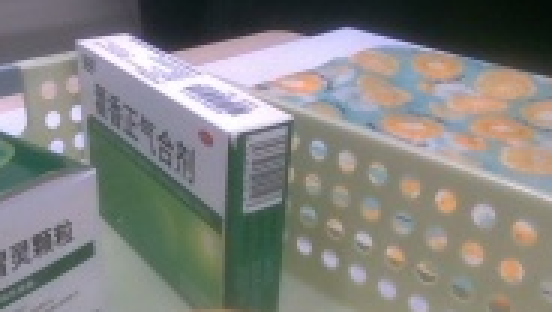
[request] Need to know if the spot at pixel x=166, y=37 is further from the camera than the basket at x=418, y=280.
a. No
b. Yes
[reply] b.
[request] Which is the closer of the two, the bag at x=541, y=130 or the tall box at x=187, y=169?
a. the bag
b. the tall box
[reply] b.
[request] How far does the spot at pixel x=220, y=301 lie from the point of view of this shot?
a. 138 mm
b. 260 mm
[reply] b.
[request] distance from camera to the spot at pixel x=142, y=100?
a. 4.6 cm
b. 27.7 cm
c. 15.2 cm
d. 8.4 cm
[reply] b.
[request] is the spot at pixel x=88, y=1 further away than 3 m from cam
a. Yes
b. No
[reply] b.
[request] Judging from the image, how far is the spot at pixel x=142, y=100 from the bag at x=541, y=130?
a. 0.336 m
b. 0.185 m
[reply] a.
